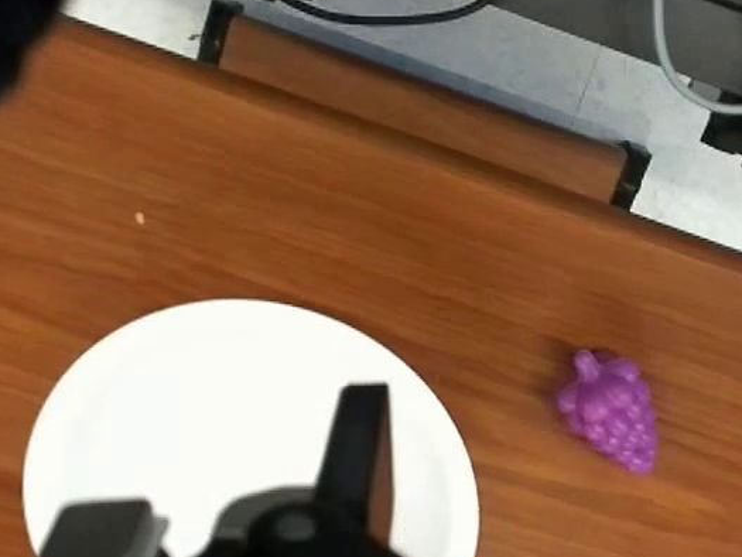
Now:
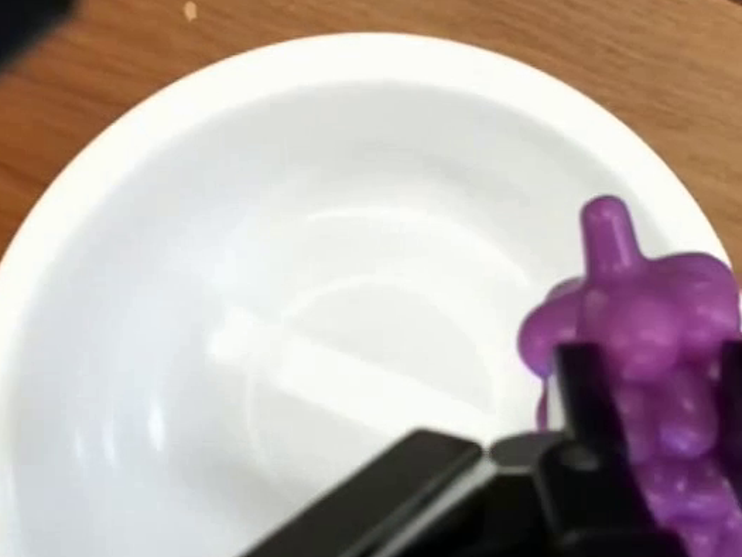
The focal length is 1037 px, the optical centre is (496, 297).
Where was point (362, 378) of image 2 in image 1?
[269, 436]
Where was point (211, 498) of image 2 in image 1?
[184, 505]
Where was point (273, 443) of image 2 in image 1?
[219, 473]
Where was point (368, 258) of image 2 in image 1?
[264, 370]
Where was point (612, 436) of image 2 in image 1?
on the gripper
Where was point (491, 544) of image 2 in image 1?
on the gripper
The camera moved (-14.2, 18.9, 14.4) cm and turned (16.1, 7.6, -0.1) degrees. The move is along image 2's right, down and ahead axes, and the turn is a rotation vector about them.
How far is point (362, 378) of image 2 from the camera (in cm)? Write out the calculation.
Same point in image 1: (269, 436)
Lens distortion: small
With the camera's turn undone = (269, 436) rotated by (-16.1, -7.6, 0.1) degrees = (92, 766)
Shift in y = 766 - 378 = 388 px
Pixels from centre = 766 - 297 = 469 px
Depth = (focal length × move down - pixels from centre × move ahead) / shift = (1037 × 18.9 - 469 × 14.4) / 388 = (19599.3 - 6753.6) / 388 = 12845.7 / 388 = 33.1 cm
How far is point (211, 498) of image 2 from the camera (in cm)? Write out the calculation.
Same point in image 1: (184, 505)
Lens distortion: small
With the camera's turn undone = (184, 505) rotated by (-16.1, -7.6, 0.1) degrees = (-19, 857)
Shift in y = 857 - 498 = 359 px
Pixels from centre = 857 - 297 = 560 px
Depth = (focal length × move down - pixels from centre × move ahead) / shift = (1037 × 18.9 - 560 × 14.4) / 359 = (19599.3 - 8064) / 359 = 11535.3 / 359 = 32.1 cm
